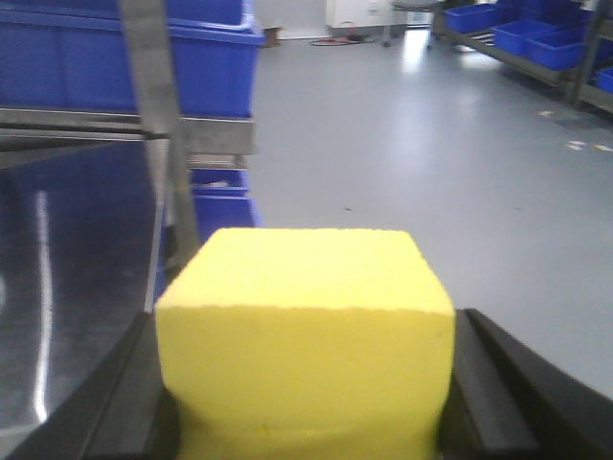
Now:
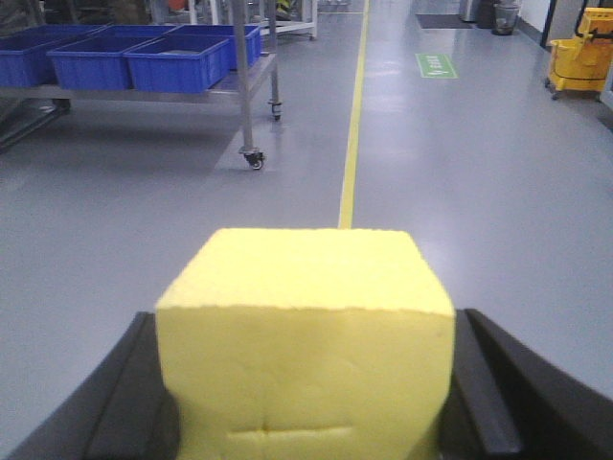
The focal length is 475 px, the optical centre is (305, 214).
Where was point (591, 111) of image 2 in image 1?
out of view
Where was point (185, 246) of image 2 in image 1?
[300, 213]
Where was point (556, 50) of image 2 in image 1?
out of view
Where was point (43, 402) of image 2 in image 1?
hidden
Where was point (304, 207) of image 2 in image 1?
[413, 192]
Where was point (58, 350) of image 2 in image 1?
hidden
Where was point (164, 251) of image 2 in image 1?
[282, 214]
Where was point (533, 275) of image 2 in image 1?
out of view
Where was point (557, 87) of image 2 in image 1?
out of view
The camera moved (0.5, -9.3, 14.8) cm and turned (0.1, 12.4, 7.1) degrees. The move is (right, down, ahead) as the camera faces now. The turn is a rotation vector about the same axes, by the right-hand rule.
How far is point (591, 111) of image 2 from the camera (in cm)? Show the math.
In image 1: out of view, so can't triangulate
Estimated depth: about 288.3 cm
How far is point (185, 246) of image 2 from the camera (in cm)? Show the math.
In image 1: (300, 213)
Lens distortion: small
Without the rotation = (300, 213) rotated by (-0.1, -12.4, -7.1) degrees = (196, 221)
Disparity in y = 221 - 246 = -25 px
Pixels from centre = 221 - 214 = 7 px
Depth = (focal length * move down - pixels from centre * move ahead) / disparity = (475 * (-9.3) - 7 * 14.8) / (-25) = (-4417.5 - 103.6) / (-25) = -4521.1 / (-25) = 180.8 cm
